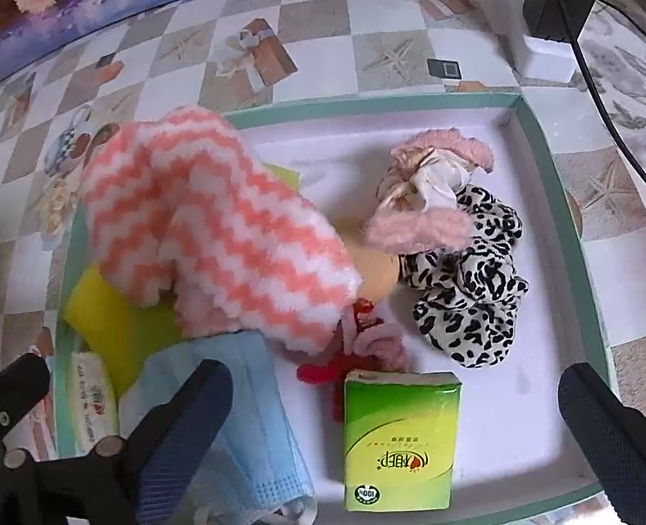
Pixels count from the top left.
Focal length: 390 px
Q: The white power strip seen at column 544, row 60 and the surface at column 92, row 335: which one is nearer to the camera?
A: The surface at column 92, row 335
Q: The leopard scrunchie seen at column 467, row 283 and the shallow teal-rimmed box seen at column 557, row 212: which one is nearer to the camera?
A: The leopard scrunchie
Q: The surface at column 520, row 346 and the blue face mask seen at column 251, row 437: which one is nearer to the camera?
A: The blue face mask seen at column 251, row 437
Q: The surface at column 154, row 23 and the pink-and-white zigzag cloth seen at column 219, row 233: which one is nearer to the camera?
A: The pink-and-white zigzag cloth seen at column 219, row 233
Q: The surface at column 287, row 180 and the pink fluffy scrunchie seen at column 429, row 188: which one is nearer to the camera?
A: The pink fluffy scrunchie seen at column 429, row 188
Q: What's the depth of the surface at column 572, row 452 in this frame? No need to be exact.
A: 0.16 metres
